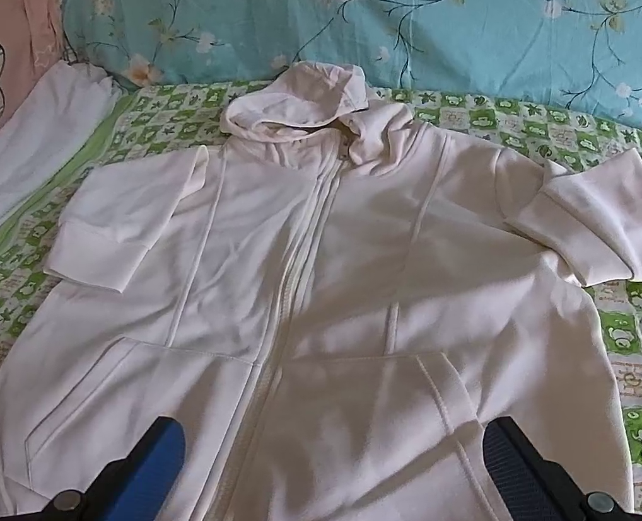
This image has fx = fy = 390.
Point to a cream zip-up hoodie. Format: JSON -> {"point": [323, 339]}
